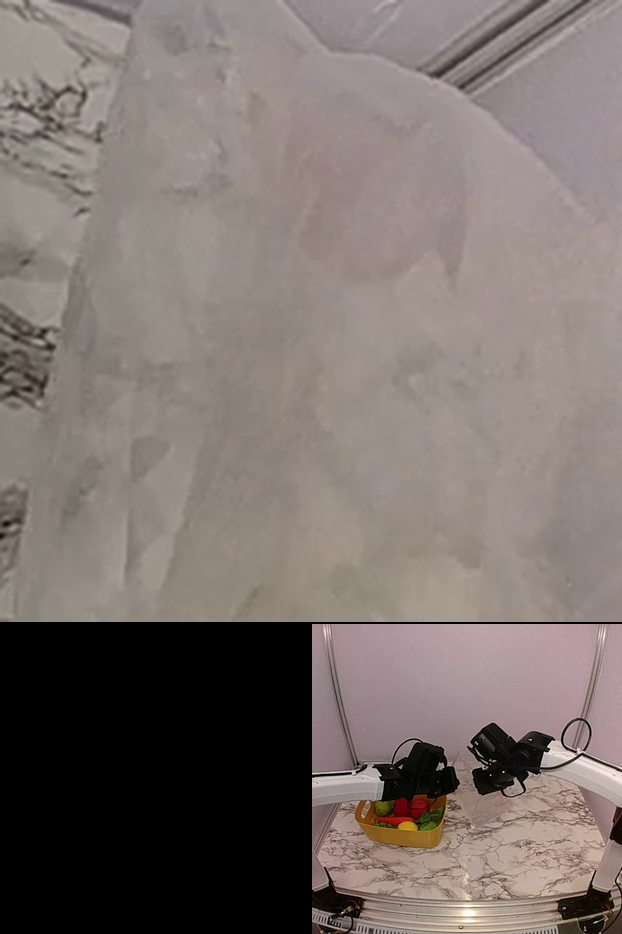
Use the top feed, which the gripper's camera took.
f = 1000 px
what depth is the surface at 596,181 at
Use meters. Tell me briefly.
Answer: The surface at 596,181 has a depth from the camera of 0.715 meters.
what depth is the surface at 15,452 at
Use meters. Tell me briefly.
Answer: The surface at 15,452 has a depth from the camera of 0.374 meters.
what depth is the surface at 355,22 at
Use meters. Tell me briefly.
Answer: The surface at 355,22 has a depth from the camera of 0.696 meters.
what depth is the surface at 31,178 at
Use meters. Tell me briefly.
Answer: The surface at 31,178 has a depth from the camera of 0.451 meters.
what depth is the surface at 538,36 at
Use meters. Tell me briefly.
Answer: The surface at 538,36 has a depth from the camera of 0.741 meters.
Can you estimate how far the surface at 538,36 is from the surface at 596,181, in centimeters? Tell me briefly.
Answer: The distance of the surface at 596,181 from the surface at 538,36 is about 12.2 centimeters.
